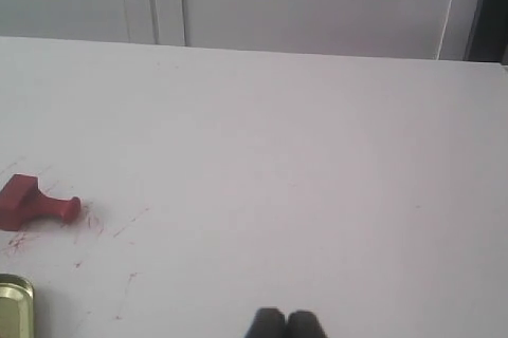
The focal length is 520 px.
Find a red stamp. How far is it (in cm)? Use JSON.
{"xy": [30, 205], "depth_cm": 40.5}
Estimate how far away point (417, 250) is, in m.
0.39
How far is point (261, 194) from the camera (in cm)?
44.8
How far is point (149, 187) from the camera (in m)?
0.45
